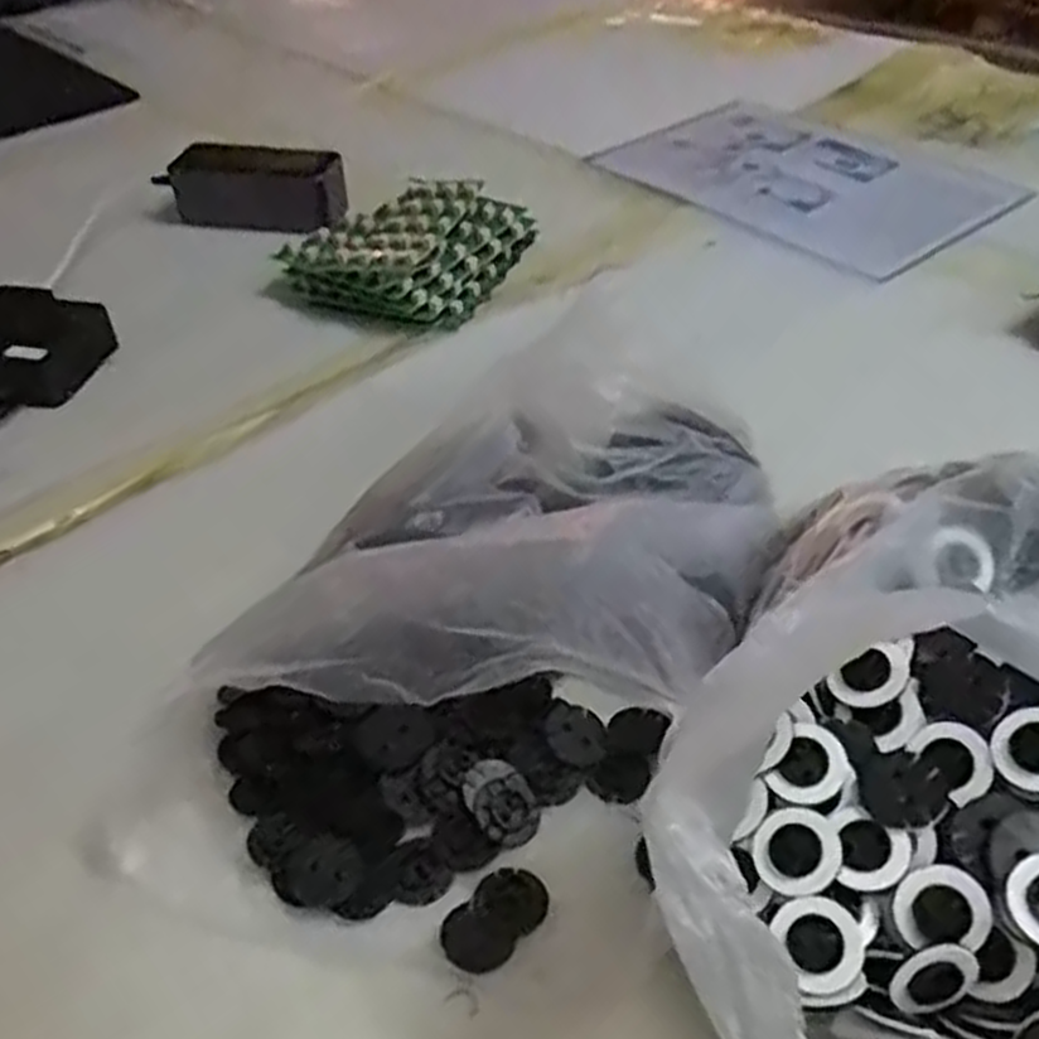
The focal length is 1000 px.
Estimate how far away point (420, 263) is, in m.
0.710
